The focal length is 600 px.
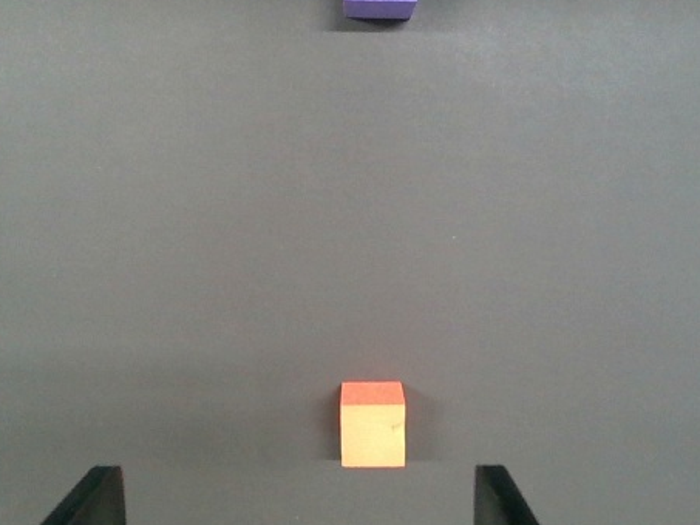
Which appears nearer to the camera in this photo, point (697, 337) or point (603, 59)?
point (603, 59)

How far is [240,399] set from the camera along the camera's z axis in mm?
618

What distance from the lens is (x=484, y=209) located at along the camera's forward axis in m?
0.586

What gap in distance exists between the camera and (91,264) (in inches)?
23.52

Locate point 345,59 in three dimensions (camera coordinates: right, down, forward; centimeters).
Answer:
(-0.5, -19.1, 56.5)

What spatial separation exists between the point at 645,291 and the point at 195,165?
459 mm

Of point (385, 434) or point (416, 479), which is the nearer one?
point (385, 434)

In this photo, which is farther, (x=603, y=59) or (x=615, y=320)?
(x=615, y=320)

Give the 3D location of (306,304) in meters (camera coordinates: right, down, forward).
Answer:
(-0.044, 0.043, 0.602)

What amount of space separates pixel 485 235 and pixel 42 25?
18.61 inches

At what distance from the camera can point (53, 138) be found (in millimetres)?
578

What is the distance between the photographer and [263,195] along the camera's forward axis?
0.585 meters

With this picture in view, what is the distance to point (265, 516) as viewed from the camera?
0.638 m

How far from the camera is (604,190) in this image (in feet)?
1.911

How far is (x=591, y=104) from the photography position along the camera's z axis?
22.45 inches

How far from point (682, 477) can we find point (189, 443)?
20.42 inches

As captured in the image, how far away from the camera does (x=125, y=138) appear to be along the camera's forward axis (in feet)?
1.897

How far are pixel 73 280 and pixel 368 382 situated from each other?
0.320m

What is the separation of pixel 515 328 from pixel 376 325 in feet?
0.456

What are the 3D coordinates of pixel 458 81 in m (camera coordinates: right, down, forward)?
(0.101, -0.170, 0.568)

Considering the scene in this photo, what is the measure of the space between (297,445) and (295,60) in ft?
1.274
